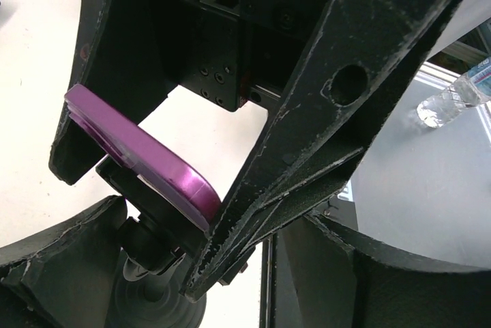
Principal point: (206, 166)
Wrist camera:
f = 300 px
<question>x, y, z in cm of the purple-cased phone relative to the camera (x right, y down, z forward)?</question>
<answer>(-2.3, -0.6, 9.2)</answer>
